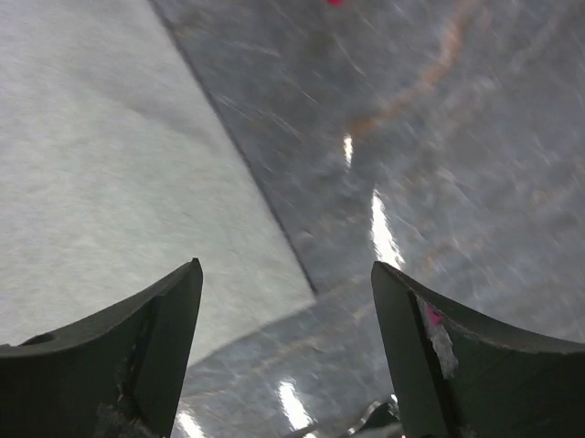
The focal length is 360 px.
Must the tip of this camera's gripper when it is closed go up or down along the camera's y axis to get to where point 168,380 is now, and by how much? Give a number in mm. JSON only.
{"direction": "down", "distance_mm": 29}

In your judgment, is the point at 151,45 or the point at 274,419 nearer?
the point at 151,45

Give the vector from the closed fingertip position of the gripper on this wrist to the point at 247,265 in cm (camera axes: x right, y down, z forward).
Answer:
(-2.5, 0.7, 7.0)

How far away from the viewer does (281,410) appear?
251 millimetres

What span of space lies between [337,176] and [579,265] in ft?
0.494

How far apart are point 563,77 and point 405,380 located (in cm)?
17.1

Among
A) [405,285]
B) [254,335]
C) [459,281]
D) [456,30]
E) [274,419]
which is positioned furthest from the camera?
[274,419]

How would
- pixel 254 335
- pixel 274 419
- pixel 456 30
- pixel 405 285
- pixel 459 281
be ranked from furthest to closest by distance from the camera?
pixel 274 419 > pixel 254 335 > pixel 459 281 > pixel 456 30 > pixel 405 285

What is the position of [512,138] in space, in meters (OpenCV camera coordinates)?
(0.117, -0.043, 0.187)

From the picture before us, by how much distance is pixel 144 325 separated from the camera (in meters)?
0.092

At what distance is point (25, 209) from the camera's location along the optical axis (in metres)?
0.217

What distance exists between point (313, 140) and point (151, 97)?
0.090 m

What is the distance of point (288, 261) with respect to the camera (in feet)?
0.709

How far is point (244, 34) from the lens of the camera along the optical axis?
18.0 cm

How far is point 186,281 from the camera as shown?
0.421 feet

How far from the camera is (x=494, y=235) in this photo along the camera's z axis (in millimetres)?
203

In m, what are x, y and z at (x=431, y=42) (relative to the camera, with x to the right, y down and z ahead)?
(0.070, -0.088, 0.175)

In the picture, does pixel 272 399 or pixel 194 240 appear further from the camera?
pixel 272 399

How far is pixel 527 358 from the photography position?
2.08 inches

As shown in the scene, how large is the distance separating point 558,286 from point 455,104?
0.127 m

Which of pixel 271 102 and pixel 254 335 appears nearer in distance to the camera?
pixel 271 102

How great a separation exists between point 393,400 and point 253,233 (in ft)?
0.495

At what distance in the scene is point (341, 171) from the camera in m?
0.198

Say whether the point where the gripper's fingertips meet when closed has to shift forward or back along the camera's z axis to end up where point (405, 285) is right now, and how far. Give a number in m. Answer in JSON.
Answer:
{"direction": "back", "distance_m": 0.036}

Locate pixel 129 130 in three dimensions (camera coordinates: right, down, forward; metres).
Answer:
(-0.090, -0.050, 0.198)

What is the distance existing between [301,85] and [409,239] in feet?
0.347

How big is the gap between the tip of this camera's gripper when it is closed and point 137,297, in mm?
62
